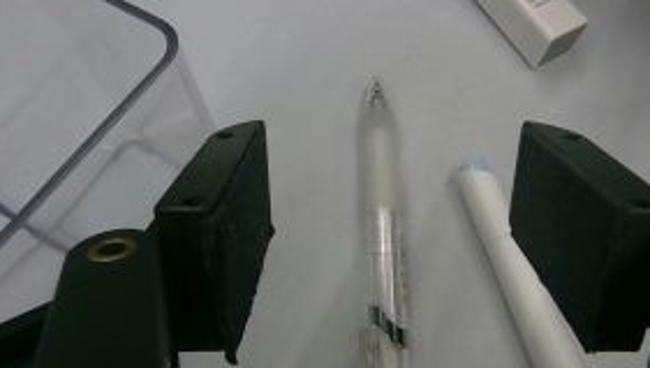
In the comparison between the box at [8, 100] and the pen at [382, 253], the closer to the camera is the pen.
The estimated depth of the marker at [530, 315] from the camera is 14.4 cm.
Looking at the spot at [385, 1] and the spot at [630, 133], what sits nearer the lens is the spot at [630, 133].
